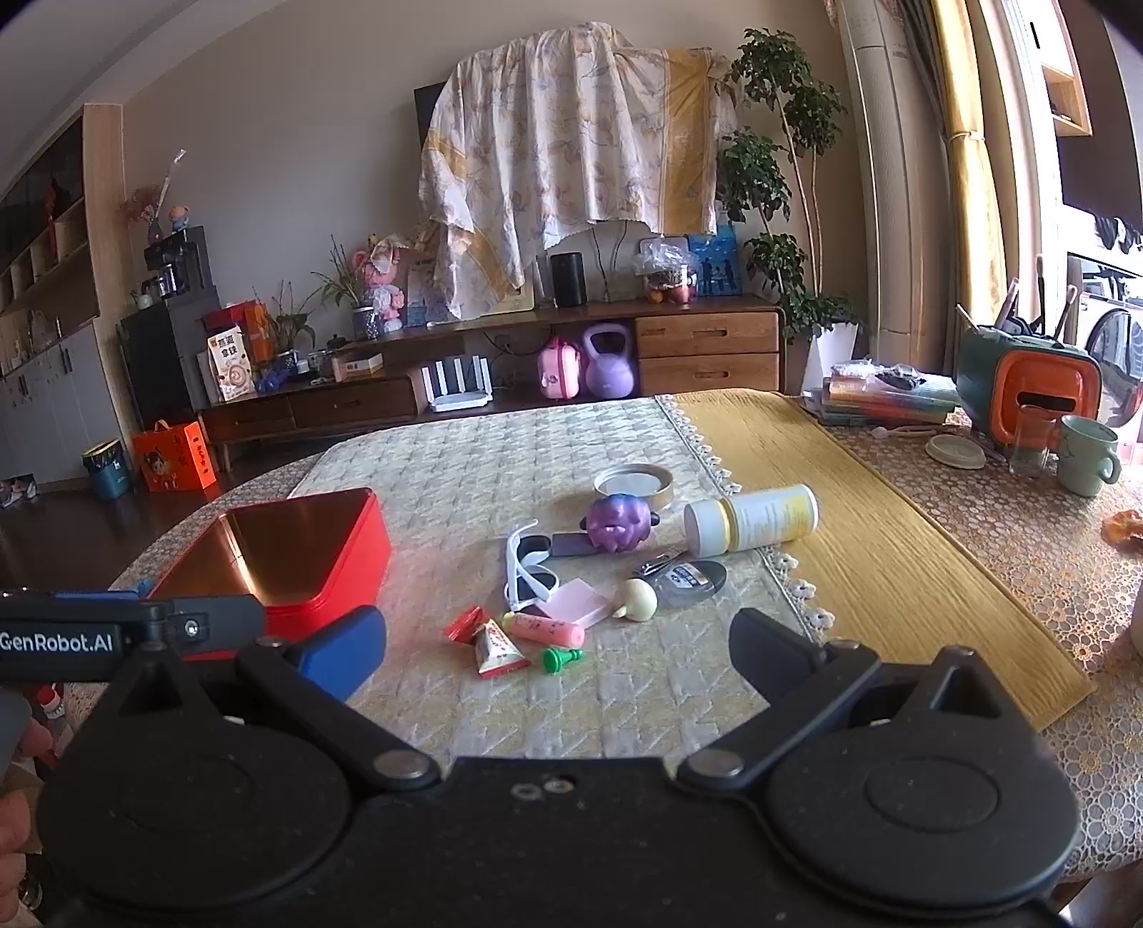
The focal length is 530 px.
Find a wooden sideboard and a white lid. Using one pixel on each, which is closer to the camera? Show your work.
Wooden sideboard: at (716, 343), depth ≈ 171.3 cm
White lid: at (704, 520), depth ≈ 39.3 cm
Comparison: 39.3 < 171.3
Closer: white lid
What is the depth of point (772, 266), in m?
1.705
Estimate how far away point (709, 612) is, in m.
0.353
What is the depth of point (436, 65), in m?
1.602
